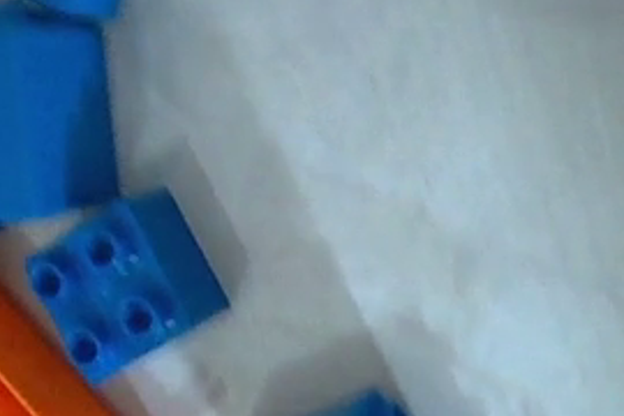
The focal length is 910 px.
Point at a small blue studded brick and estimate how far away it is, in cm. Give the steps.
Location: (125, 285)
Opposite edges: (54, 322), (195, 242)
Span in pixels = √((195 − 54)² + (322 − 242)²) = 162 px
Actual span ≈ 3.6 cm
Depth = focal length × actual span ÷ span in pixels = 910 × 3.6 ÷ 162 = 20.2 cm
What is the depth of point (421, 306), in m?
0.19
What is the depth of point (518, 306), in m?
0.18
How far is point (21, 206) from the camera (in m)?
0.18
